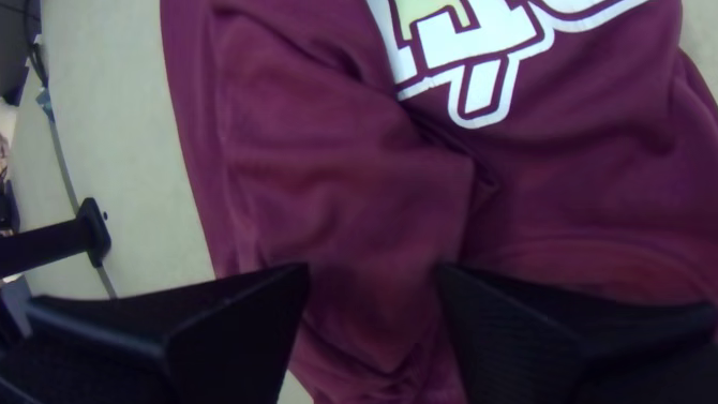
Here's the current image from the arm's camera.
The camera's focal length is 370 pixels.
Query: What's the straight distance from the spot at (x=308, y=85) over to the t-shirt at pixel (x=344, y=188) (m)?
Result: 0.033 m
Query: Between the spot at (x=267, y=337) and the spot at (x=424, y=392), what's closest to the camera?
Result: the spot at (x=267, y=337)
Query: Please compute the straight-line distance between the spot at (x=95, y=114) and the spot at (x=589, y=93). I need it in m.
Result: 0.300 m
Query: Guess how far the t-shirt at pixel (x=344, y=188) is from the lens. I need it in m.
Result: 0.105 m
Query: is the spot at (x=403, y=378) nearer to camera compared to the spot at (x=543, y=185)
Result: nope
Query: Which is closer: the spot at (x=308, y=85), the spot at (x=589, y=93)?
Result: the spot at (x=589, y=93)
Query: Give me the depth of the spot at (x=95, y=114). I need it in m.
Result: 0.222 m
